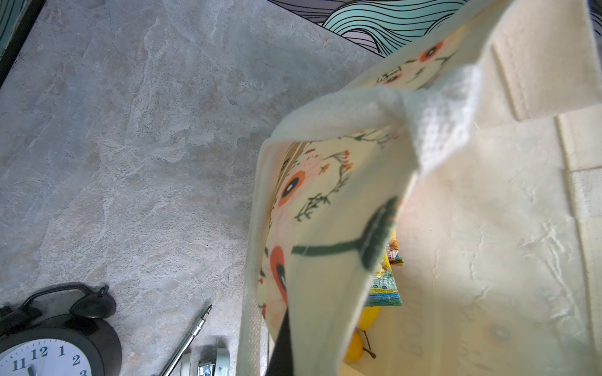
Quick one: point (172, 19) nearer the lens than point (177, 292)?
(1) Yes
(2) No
2
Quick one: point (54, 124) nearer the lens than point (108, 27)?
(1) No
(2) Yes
2
